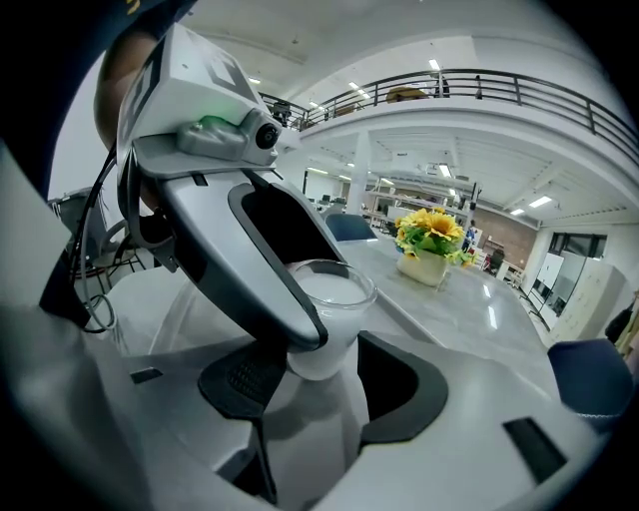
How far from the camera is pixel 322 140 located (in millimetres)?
3265

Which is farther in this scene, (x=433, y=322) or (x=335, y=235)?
(x=335, y=235)

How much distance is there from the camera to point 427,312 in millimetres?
219

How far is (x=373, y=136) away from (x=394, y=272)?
3.519 m

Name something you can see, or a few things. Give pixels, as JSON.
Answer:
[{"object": "cup", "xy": [328, 298]}]

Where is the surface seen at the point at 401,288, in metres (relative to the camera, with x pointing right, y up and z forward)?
(0.172, -0.070, 0.289)

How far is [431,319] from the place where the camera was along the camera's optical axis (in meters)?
0.202

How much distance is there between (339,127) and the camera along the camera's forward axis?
2.772 meters

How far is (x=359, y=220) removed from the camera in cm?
80.0

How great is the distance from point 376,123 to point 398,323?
11.045 feet

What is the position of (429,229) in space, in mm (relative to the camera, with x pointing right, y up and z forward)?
(242, 58, 286)

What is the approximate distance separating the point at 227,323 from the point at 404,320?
0.675 feet

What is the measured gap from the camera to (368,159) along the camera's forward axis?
102.87 inches

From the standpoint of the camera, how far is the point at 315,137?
135.20 inches

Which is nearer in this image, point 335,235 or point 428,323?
point 428,323

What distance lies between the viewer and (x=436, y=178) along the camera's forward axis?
5.875 ft

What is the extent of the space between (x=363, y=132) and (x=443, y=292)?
3.348 m

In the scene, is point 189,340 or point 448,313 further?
point 448,313
